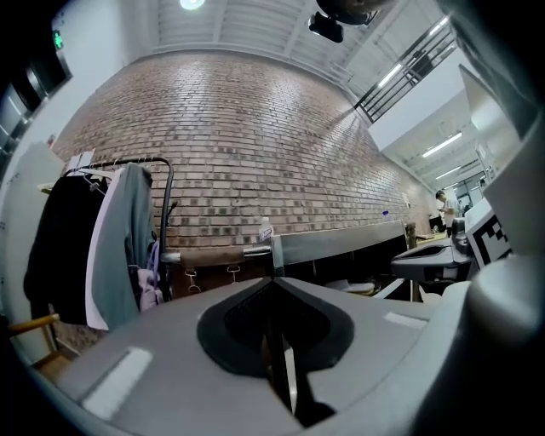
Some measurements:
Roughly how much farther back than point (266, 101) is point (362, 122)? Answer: 0.97 m
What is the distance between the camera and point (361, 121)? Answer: 2.21 m
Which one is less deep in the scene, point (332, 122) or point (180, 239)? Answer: Point (180, 239)
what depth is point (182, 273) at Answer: 0.28 m
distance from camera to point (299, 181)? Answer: 1.03 m
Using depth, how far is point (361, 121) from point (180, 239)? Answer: 3.80 m
